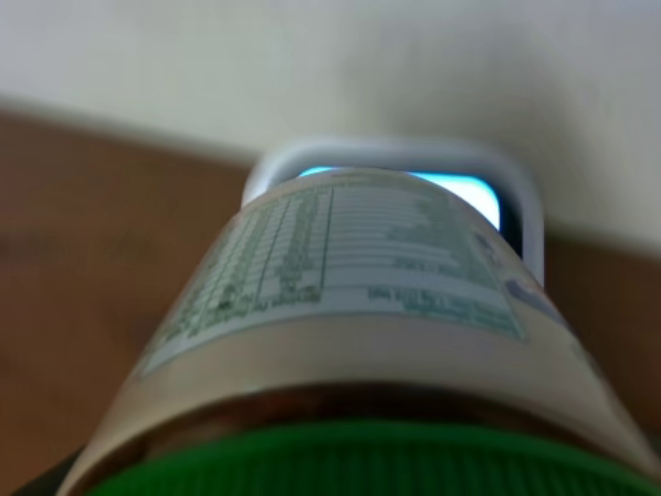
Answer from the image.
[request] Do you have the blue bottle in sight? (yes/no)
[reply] No.
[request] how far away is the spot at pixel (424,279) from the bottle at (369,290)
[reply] 9 millimeters.
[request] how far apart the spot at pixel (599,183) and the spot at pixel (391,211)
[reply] 150 millimeters.
